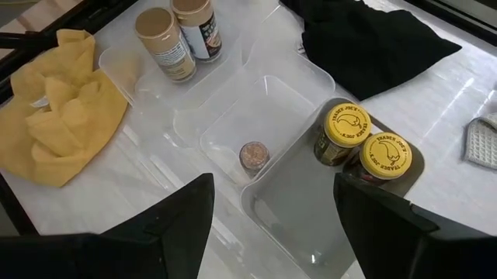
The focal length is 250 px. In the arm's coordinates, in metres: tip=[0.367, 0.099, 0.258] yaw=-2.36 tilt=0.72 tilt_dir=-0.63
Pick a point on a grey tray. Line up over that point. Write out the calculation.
Grey tray: pixel (299, 209)
Spot straight below the gripper: (285, 218)
Offset right in the picture ≈ 0.020 m
Offset up in the picture ≈ 0.011 m
Picture right, in the arm's axes = (cos(yaw), sin(yaw)) = (cos(-2.36), sin(-2.36)) = (-0.710, -0.704)
Picture up, in the arm's axes = (-sin(yaw), cos(yaw)) = (0.704, -0.710)
Move = offset right × picture right + offset up × picture up = 0.020 × (-0.710, -0.704) + 0.011 × (0.704, -0.710) = (-0.006, -0.022) m
New position = tip + move = (0.367, 0.099) + (-0.006, -0.022) = (0.361, 0.077) m
Distance to move = √((-0.006)² + (-0.022)²) = 0.023 m
Lined up before moving (within 0.02 m)? 0.023 ≥ 0.02, so no
